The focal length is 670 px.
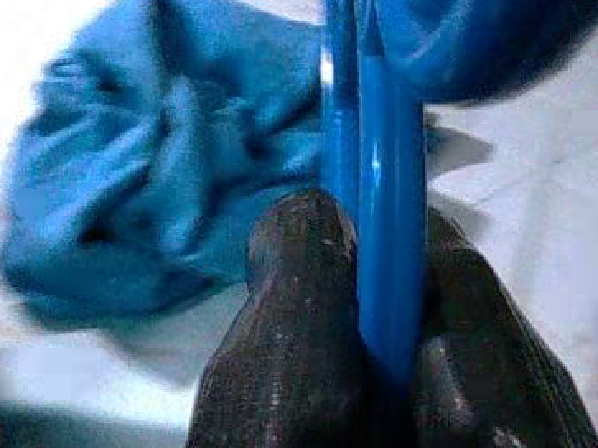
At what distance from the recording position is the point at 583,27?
0.064 metres

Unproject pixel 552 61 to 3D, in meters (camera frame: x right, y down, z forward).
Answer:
(0.026, -0.017, 0.067)

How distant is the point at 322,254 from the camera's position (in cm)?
7.0

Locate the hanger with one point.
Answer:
(383,149)

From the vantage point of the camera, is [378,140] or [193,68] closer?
[378,140]

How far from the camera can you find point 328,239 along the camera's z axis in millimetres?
72

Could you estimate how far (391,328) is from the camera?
0.063 m

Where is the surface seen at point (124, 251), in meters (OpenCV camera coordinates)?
(-0.060, 0.009, 0.231)

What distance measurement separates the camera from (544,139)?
40.9cm

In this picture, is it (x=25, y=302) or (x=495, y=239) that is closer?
(x=25, y=302)

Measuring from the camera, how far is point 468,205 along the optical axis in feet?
1.081

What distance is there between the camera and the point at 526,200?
1.109ft

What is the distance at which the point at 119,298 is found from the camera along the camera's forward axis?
9.26 inches

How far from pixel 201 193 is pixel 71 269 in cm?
5.1

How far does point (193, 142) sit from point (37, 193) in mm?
64

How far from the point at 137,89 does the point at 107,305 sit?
86 millimetres

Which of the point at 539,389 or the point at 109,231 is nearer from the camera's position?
the point at 539,389
